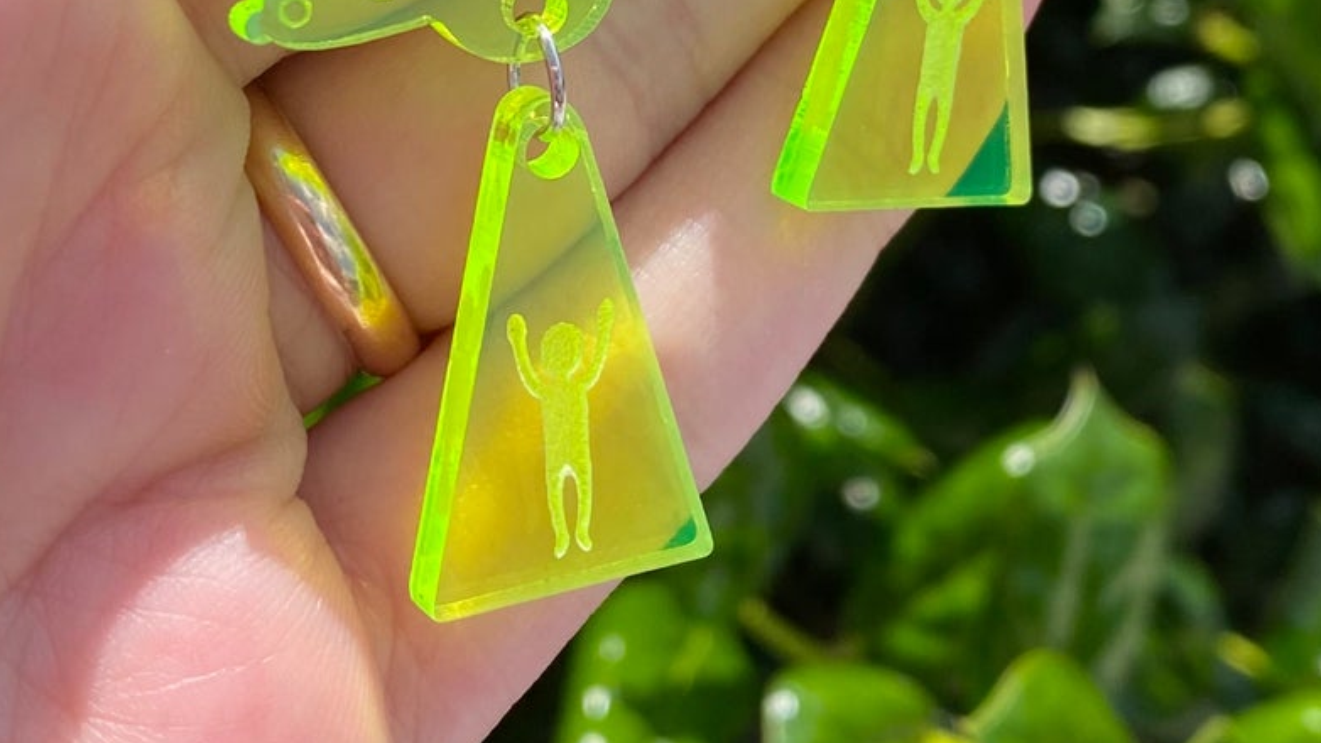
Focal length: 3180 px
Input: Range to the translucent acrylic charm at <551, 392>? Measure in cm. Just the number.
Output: 18.0
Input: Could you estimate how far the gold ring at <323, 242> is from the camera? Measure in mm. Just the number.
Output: 180
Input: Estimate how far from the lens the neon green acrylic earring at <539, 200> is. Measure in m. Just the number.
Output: 0.182
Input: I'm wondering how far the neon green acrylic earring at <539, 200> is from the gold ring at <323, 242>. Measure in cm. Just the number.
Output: 1.2
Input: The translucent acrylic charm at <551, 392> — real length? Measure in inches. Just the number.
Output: 1.1
